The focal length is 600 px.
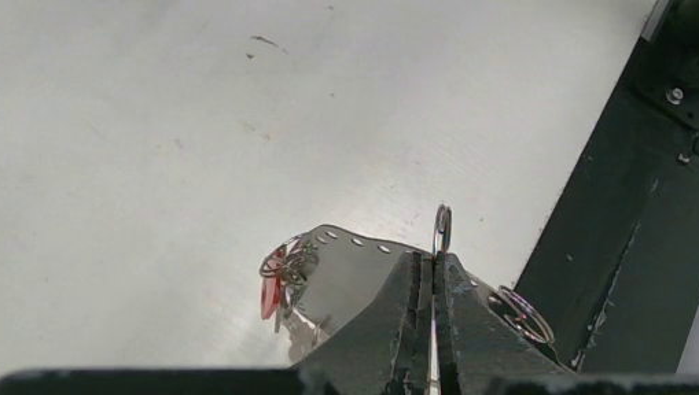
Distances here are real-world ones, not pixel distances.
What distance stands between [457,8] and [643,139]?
178mm

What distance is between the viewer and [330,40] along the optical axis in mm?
423

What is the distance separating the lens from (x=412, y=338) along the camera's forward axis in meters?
0.09

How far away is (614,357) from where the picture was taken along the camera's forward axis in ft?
1.23

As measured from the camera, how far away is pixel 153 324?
0.34m

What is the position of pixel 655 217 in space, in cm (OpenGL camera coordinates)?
(22.9, -1.5, -41.8)

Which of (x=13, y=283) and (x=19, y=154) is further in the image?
(x=19, y=154)

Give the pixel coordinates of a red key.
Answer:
(271, 294)

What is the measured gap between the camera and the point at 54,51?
391 millimetres

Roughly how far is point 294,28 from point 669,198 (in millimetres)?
305

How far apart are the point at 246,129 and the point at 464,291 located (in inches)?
11.79

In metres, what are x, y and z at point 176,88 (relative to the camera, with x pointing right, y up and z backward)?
(-0.107, 0.069, -0.395)

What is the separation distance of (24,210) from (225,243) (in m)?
0.11

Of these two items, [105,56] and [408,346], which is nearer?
[408,346]

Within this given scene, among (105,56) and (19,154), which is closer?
(19,154)

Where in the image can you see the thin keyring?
(442, 225)

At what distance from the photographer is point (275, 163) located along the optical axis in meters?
0.39

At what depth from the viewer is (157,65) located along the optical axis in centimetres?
39.8

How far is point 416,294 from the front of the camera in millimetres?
110
